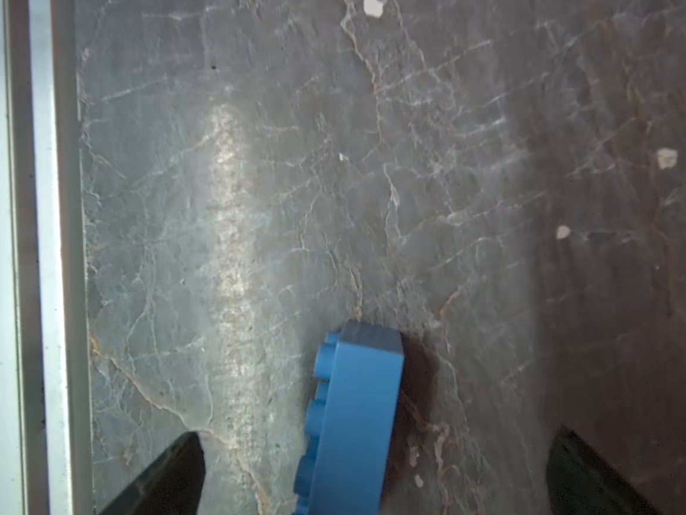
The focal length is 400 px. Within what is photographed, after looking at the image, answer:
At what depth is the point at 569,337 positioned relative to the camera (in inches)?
5.33

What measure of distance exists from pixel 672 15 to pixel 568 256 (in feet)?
0.290

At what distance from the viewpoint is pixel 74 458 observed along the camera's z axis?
0.155 m

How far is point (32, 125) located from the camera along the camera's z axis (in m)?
0.154

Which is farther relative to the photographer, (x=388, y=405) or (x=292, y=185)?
(x=292, y=185)

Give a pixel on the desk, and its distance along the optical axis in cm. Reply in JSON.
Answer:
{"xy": [483, 132], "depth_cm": 13.7}

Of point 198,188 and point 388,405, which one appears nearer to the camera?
point 388,405

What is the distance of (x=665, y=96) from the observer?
0.130 meters

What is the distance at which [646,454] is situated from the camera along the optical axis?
0.440ft

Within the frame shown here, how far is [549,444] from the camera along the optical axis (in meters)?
0.137

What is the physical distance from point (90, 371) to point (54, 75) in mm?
103

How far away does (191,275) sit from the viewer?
14.9 cm

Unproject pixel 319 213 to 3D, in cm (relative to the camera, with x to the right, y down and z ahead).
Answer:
(-0.8, -1.5, 14.3)

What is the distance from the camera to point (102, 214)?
0.152m

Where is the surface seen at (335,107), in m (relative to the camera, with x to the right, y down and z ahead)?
(-0.002, -0.051, 0.142)

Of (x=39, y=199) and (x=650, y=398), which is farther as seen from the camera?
(x=39, y=199)

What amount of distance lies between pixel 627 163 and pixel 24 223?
219 mm

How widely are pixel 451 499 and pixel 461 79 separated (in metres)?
0.138
